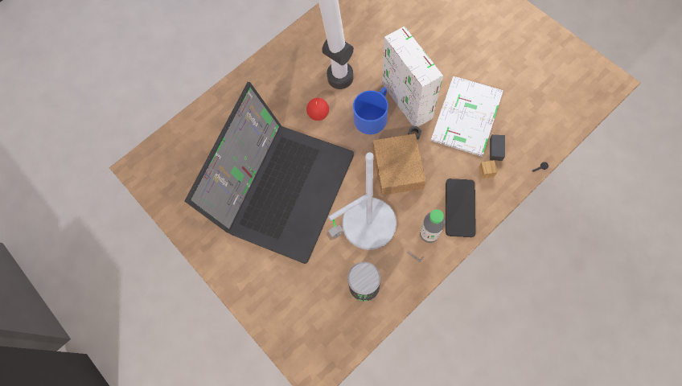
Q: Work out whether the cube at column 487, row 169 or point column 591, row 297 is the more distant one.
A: point column 591, row 297
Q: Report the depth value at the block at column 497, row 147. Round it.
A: Approximately 133 centimetres.
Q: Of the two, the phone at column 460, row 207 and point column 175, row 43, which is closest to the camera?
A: The phone at column 460, row 207, by the look of it.
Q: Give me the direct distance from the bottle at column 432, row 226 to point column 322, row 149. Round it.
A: Estimated: 38 centimetres.
